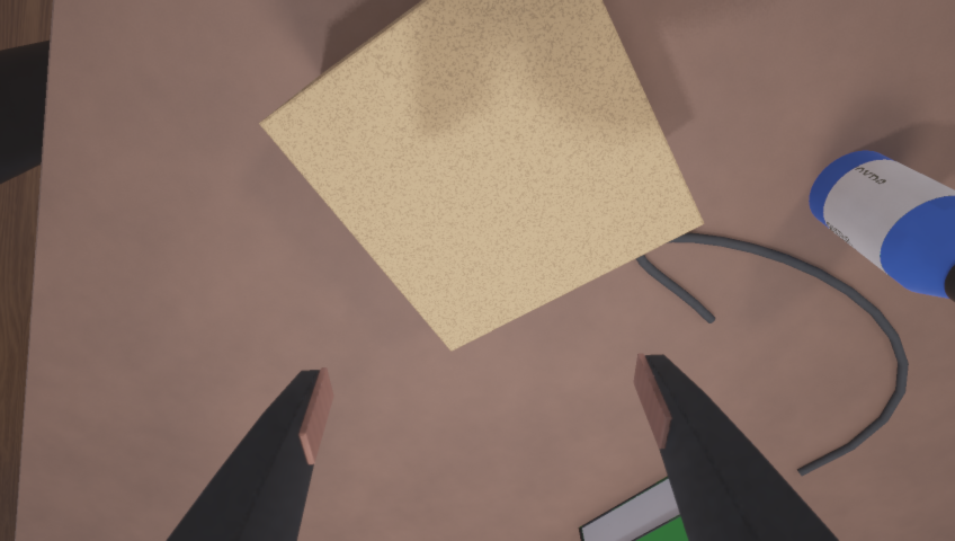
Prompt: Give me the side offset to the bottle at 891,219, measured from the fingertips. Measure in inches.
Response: right 7.5in

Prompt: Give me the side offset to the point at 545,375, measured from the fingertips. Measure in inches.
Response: right 2.0in

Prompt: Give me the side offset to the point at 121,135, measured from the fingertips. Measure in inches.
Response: left 7.3in

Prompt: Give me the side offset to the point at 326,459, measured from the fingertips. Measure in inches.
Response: left 4.5in

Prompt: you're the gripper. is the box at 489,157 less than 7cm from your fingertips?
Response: no

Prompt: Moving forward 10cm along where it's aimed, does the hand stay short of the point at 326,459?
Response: yes

